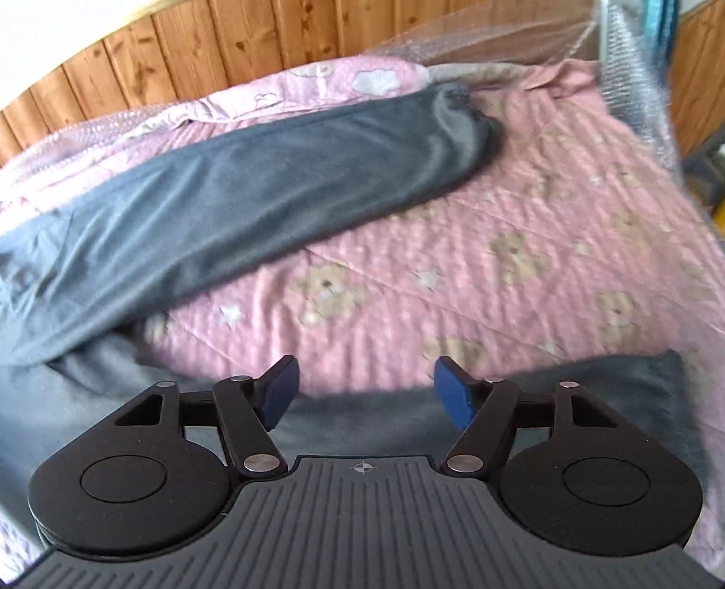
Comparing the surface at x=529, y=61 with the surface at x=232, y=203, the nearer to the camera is the surface at x=232, y=203.
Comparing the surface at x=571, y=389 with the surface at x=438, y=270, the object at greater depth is the surface at x=438, y=270.
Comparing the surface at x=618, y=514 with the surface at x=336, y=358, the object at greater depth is the surface at x=336, y=358.
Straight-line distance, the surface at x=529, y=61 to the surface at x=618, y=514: sixty-three centimetres.
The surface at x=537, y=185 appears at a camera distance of thirty-six centimetres.
